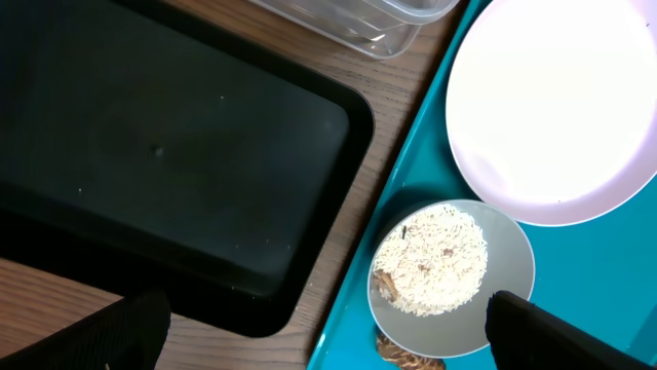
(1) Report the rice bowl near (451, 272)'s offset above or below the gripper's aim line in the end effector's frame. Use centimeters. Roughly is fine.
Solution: Shift 10 centimeters down.
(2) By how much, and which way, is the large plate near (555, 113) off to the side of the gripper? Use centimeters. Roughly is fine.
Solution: 18 centimeters right or so.
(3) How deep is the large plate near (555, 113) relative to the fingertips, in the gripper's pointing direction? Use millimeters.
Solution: Still 184 millimeters.
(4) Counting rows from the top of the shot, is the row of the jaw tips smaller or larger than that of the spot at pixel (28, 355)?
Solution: The row number is smaller for the jaw tips.
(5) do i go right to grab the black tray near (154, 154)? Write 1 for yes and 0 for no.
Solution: 0
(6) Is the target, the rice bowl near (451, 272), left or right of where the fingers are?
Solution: Right, no doubt.
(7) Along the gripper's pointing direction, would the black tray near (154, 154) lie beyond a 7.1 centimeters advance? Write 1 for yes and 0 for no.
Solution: 1
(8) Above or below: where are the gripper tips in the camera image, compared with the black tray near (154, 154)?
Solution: The gripper tips appear below the black tray near (154, 154) in the camera image.
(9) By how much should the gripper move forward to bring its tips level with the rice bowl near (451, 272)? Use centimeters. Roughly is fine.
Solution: Approximately 13 centimeters.
